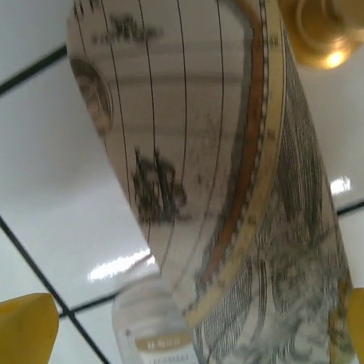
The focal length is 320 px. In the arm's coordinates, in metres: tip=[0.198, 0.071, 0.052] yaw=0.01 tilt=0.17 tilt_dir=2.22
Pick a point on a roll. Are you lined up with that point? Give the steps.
Roll: pixel (217, 158)
Spot straight below the gripper: (202, 290)
Error right in the picture: about 0.004 m
Error up in the picture: about 0.043 m
Picture right, in the arm's axes = (cos(yaw), sin(yaw)) = (cos(0.01), sin(0.01)) = (1.000, 0.010)
Picture up, in the arm's axes = (-sin(yaw), cos(yaw)) = (-0.010, 1.000)
Move = error right * picture right + error up * picture up = 0.004 * (1.000, 0.010) + 0.043 * (-0.010, 1.000) = (0.004, 0.043) m
Goal = tip + move = (0.198, 0.071) + (0.004, 0.043) = (0.202, 0.114) m
Distance to move = sqrt(0.004^2 + 0.043^2) = 0.043 m
Lined up (within 0.02 m)? 0.043 >= 0.02, so no
